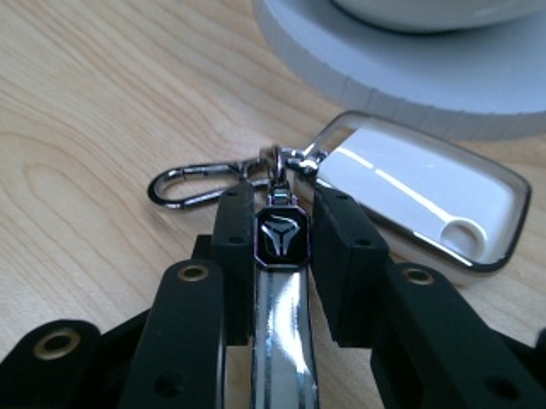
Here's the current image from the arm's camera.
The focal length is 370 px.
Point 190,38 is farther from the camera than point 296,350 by 3 inches.
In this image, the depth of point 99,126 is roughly 5 inches.
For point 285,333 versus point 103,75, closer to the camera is point 285,333.
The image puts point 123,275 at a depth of 4 inches.
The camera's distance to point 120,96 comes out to 6 inches.
